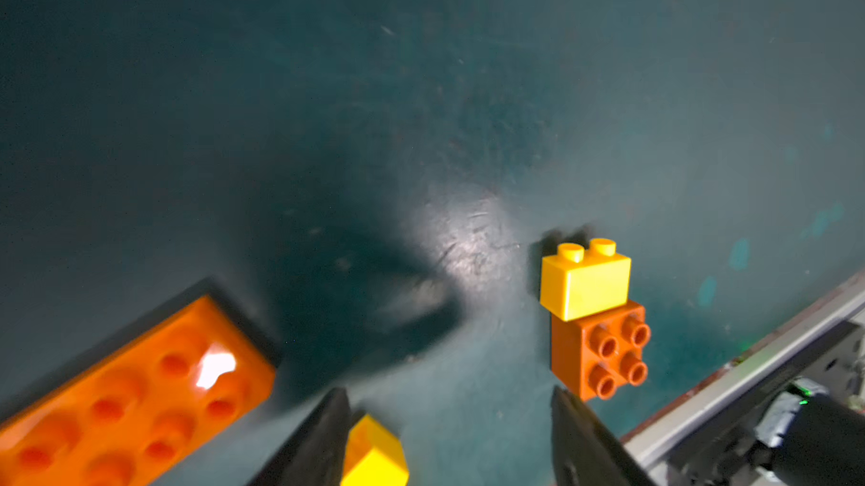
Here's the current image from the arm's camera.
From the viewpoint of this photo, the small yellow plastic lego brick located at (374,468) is 10.3 centimeters away.
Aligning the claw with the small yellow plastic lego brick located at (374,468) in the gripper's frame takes 2.6 centimeters to the left and 2.2 centimeters down.
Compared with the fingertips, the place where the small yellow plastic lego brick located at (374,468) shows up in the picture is lower.
